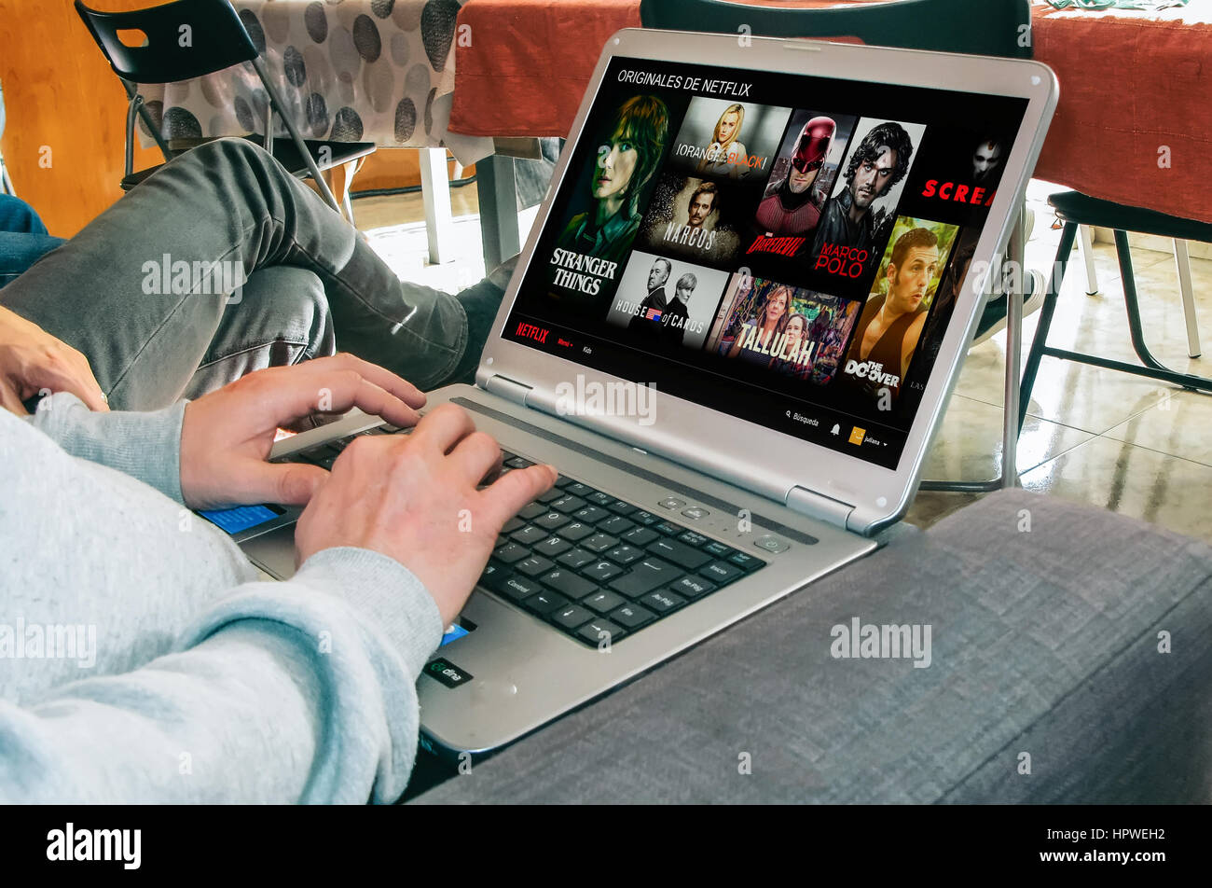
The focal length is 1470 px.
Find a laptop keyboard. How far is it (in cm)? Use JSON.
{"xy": [594, 560], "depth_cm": 72.4}
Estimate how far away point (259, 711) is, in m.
0.57
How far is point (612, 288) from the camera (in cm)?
89.9
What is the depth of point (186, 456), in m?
0.79
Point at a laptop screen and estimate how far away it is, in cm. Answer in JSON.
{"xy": [767, 244], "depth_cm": 83.4}
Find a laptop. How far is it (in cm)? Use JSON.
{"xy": [711, 351], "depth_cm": 85.0}
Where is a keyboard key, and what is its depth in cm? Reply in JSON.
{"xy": [646, 577], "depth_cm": 70.4}
